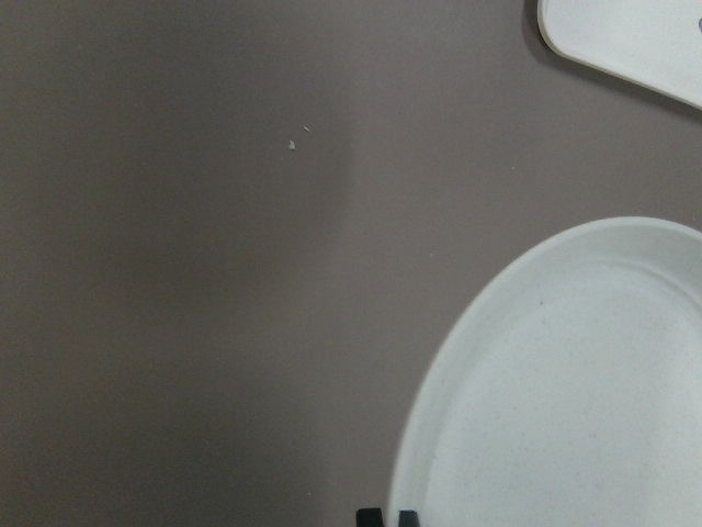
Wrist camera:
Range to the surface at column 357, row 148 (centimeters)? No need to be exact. 37 cm or so.
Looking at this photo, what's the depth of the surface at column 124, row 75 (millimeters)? Looks like 307 mm.
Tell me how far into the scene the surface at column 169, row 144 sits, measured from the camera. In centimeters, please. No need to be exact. The camera is 32 cm from the surface at column 169, row 144.
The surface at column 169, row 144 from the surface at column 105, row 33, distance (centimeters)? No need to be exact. Looks like 7 cm.
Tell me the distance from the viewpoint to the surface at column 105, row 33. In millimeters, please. 301 mm.
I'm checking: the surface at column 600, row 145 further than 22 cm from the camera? yes
